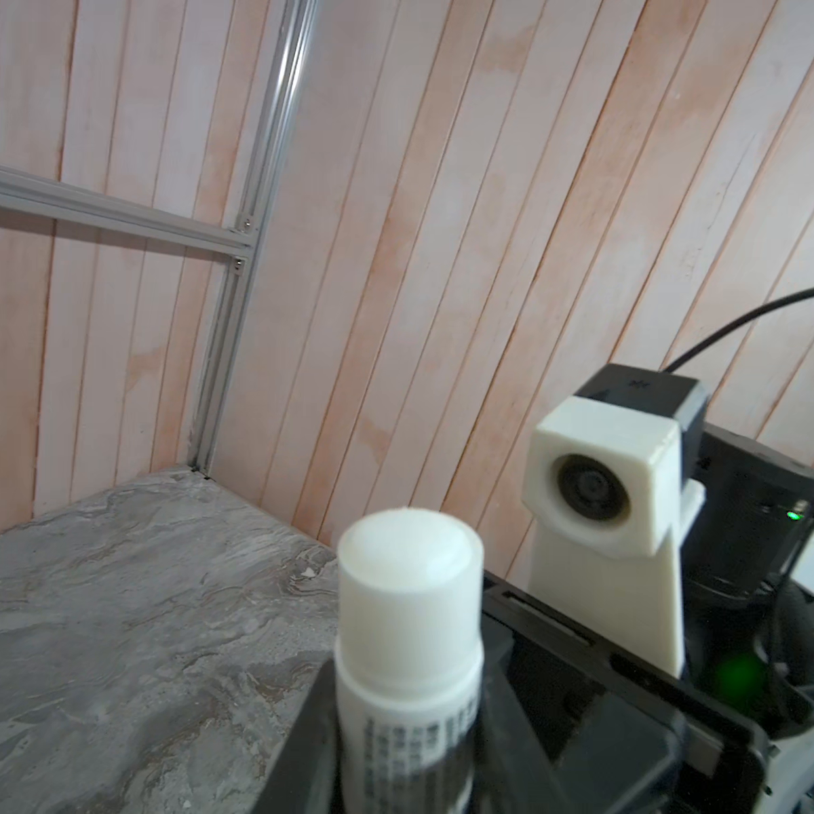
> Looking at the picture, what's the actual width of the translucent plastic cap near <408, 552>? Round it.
Roughly 2 cm.
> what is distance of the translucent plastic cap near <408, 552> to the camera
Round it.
The translucent plastic cap near <408, 552> sits about 7 cm away.
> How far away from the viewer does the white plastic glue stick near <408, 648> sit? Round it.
It's 7 cm away.
